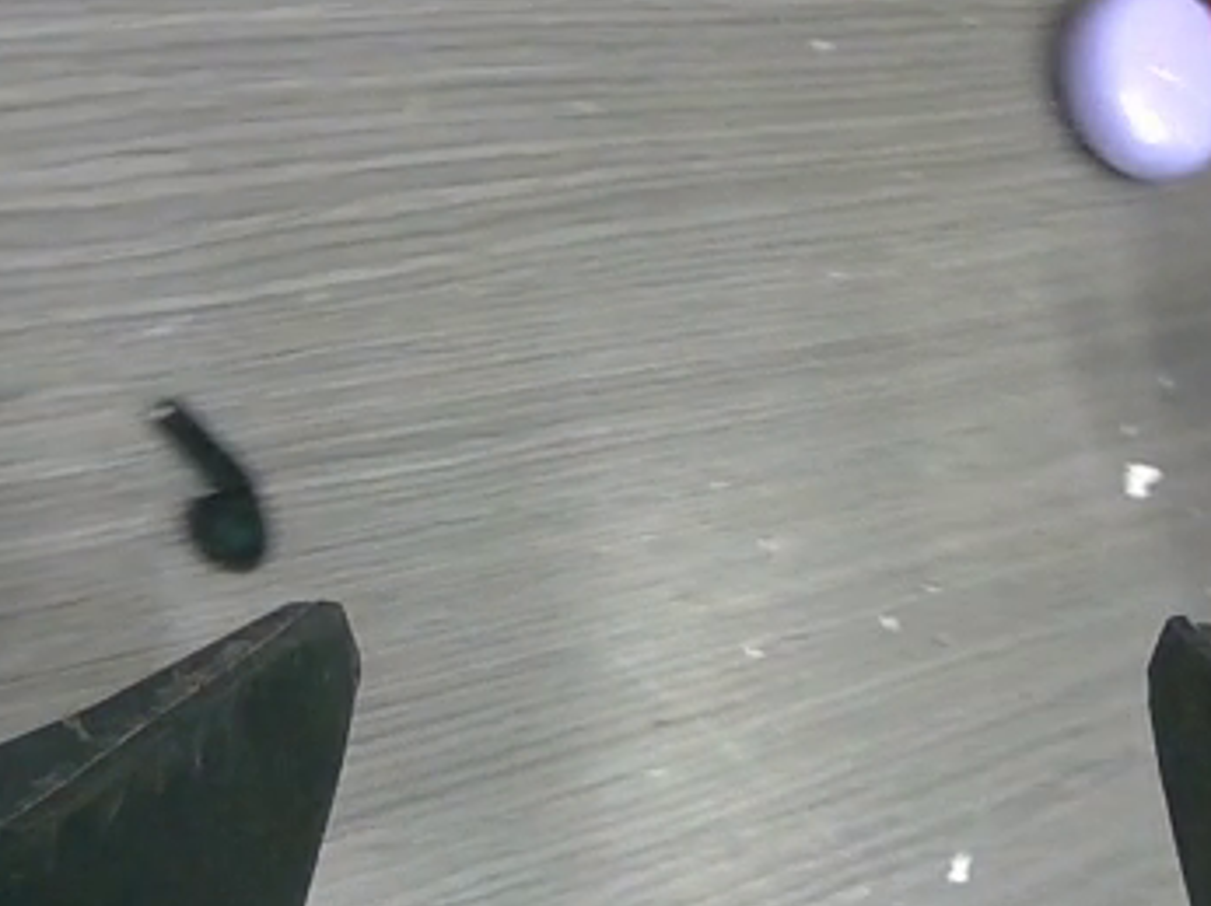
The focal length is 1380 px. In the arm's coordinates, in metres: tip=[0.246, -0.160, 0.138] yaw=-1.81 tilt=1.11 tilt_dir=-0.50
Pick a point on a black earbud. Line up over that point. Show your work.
Black earbud: at (225, 522)
Going straight down, the gripper lands at: (448, 671)
Offset right in the image: about -0.042 m
Offset up in the image: about 0.024 m
Image right, in the arm's axes = (cos(yaw), sin(yaw)) = (cos(-1.81), sin(-1.81)) = (-0.237, -0.972)
Image up, in the arm's axes = (-sin(yaw), cos(yaw)) = (0.972, -0.237)
Move = offset right * image right + offset up * image up = -0.042 * (-0.237, -0.972) + 0.024 * (0.972, -0.237) = (0.033, 0.035) m
Target = tip + move = (0.246, -0.160) + (0.033, 0.035) = (0.279, -0.125) m
Length of the move = sqrt(0.033^2 + 0.035^2) = 0.048 m
Already lined up (within 0.02 m)? 0.048 >= 0.02, so no
